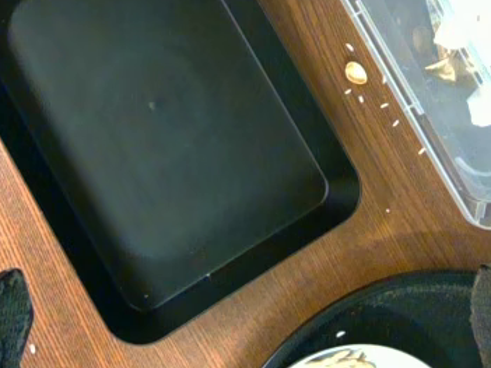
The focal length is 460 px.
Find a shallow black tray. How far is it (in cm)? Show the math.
Pixel: (158, 118)
Edges: (19, 166), (270, 25)
Apparent span = sqrt((270 - 19)^2 + (166 - 25)^2) = 288 px
True span: about 19.6 cm
Depth = focal length * true span / apparent span = 460 * 19.6 / 288 = 31.3 cm
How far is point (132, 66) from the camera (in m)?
0.33
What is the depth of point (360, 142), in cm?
35.9
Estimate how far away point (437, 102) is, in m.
0.37
